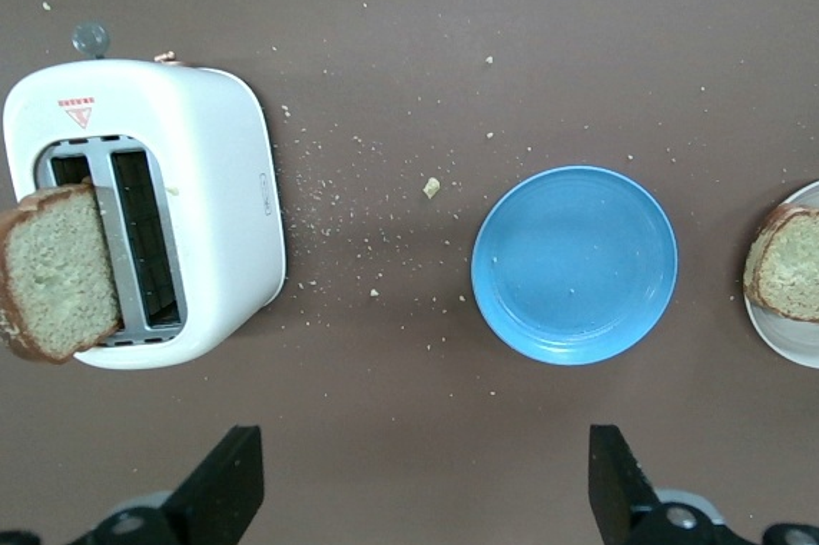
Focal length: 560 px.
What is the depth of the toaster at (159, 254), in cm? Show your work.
Physical span ≈ 21.4 cm
Edges: (120, 60), (181, 363)
Span in pixels = √((181 − 120)² + (363 − 60)²) = 309 px
Distance = focal length × physical span ÷ span in pixels = 560 × 21.4 ÷ 309 = 38.8 cm
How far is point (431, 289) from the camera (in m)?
0.56
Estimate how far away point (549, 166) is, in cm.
53.5
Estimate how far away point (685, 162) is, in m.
0.53
